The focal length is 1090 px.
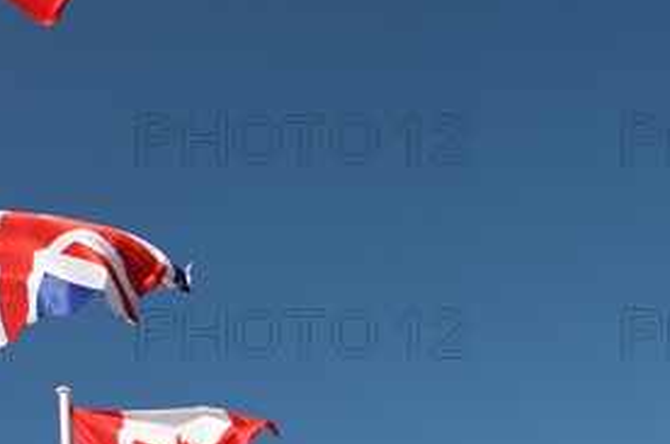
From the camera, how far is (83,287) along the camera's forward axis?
1217cm

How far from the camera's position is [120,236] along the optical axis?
1282cm

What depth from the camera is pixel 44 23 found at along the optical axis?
385 inches

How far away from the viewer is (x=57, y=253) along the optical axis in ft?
40.6

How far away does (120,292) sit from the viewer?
41.0ft

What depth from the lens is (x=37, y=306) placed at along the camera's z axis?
12213 millimetres

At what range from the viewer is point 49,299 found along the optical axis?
12223 mm

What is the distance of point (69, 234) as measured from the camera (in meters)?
12.4
